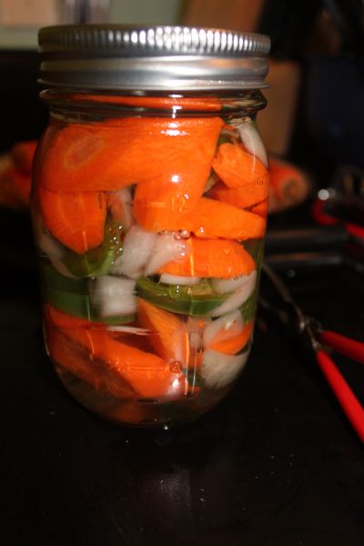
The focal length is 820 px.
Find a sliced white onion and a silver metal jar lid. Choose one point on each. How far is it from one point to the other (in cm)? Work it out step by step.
Sliced white onion: at (135, 253), depth ≈ 27.0 cm
Silver metal jar lid: at (151, 57), depth ≈ 25.0 cm
Gap across the image ≈ 6.0 cm
Depth gap = 27.0 − 25.0 = 2.0 cm
Straight-line distance = √(gap across the image² + depth gap²) = √(6.0² + 2.0²) = 6.3 cm
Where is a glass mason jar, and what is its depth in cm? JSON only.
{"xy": [149, 214], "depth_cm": 26.4}
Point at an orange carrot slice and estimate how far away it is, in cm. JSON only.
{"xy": [135, 156], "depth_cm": 26.0}
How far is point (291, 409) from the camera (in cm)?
32.0
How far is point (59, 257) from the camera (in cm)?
28.3
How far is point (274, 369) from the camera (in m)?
0.348
